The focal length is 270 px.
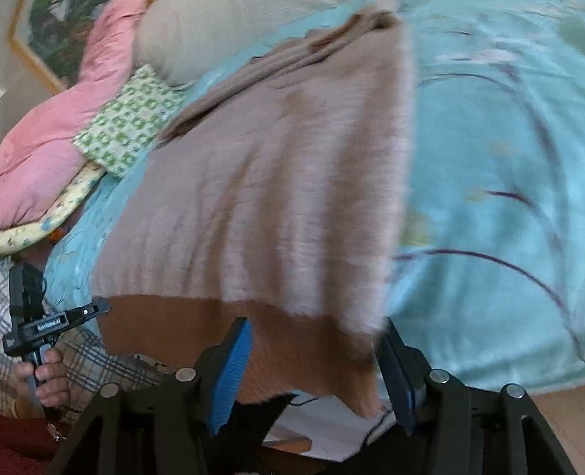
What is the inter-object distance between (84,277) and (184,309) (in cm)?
38.1

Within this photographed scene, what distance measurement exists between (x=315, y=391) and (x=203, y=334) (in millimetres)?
78

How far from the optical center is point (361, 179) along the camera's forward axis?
10.1 centimetres

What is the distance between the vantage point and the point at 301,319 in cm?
10.9

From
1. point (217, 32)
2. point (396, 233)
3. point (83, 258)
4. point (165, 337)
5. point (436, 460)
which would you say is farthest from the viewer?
point (217, 32)

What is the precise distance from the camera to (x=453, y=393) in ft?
0.18

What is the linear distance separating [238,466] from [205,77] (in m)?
0.88

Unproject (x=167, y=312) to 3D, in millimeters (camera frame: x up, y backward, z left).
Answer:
(-53, -180, 92)

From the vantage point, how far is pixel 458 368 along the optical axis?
77 millimetres

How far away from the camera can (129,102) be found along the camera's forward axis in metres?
0.62

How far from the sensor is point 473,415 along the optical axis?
52mm

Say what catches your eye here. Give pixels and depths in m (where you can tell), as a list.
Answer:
- cream pillow (225, 18)
- green checked pillow (127, 128): 0.615 m
- pink quilt (48, 146)

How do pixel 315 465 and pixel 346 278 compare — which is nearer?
pixel 346 278

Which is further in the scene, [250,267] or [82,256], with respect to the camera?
[82,256]

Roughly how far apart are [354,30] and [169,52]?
683 millimetres

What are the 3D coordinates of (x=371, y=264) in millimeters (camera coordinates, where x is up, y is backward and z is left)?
(-9, -87, -26)

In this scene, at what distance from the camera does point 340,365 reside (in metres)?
0.10

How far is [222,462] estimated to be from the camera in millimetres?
277
